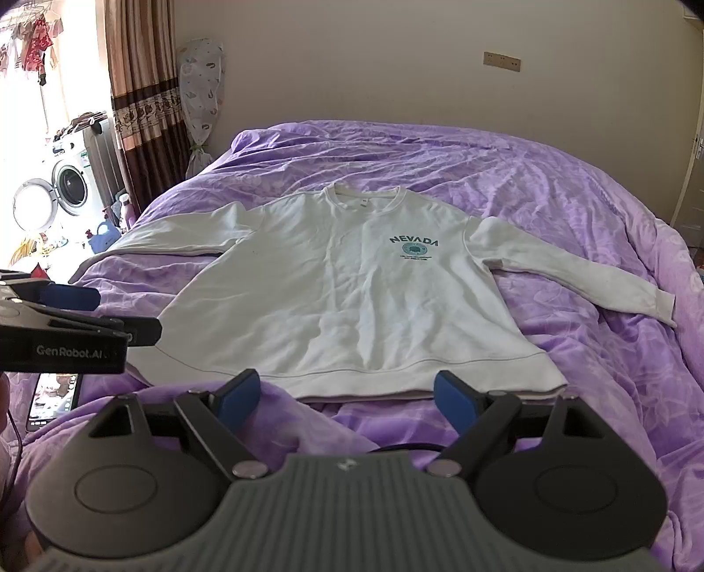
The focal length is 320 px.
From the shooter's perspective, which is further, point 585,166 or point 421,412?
point 585,166

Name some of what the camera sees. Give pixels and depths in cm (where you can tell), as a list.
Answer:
- washing machine (66, 181)
- curtain (141, 88): 128.8 cm
- phone (55, 398)

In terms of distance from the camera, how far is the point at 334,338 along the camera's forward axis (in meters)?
0.406

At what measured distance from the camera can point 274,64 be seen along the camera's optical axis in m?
1.780

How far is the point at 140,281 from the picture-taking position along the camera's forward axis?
501 mm

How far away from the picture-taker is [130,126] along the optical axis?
4.406 feet

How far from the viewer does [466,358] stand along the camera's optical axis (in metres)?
0.326

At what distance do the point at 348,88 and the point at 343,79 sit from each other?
0.071 metres

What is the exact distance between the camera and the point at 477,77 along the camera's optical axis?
1670 mm

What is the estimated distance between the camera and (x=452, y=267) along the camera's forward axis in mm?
581

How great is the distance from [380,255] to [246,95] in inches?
79.86

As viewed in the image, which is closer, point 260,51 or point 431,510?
point 431,510

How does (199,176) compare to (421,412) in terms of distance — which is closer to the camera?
(421,412)

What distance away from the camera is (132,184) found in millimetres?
1535

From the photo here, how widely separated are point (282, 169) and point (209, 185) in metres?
0.215

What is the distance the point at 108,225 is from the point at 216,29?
1502 mm

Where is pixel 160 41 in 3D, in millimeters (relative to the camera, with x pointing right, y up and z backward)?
(-1187, 1592, -1340)

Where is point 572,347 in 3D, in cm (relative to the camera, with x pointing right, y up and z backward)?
(27.8, -6.5, -34.1)
